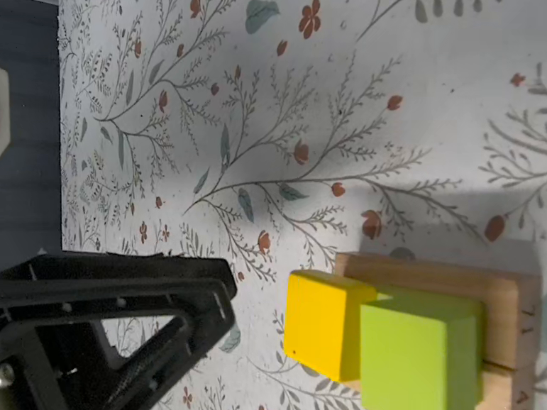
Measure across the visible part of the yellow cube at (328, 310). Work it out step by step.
Real size ≈ 3.2 cm
Endpoints: (315, 370), (336, 276)
Size in pixels = sqrt((336 - 315)^2 + (370 - 276)^2) = 96 px
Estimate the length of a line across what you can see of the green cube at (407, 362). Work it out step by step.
Real size ≈ 3.3 cm
Endpoints: (360, 361), (480, 366)
Size in pixels = sqrt((480 - 360)^2 + (366 - 361)^2) = 120 px
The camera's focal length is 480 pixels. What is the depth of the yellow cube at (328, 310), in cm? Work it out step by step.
Depth = focal length * real size / size in pixels = 480 * 3.2 / 96 = 16.0 cm
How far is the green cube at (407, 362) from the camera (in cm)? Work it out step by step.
Depth = focal length * real size / size in pixels = 480 * 3.3 / 120 = 13.2 cm
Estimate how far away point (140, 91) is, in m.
0.414
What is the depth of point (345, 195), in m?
0.214
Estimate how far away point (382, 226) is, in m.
0.197
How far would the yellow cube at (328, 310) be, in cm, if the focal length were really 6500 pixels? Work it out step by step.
Depth = focal length * real size / size in pixels = 6500 * 3.2 / 96 = 216.7 cm
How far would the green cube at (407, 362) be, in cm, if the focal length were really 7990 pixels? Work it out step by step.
Depth = focal length * real size / size in pixels = 7990 * 3.3 / 120 = 219.7 cm
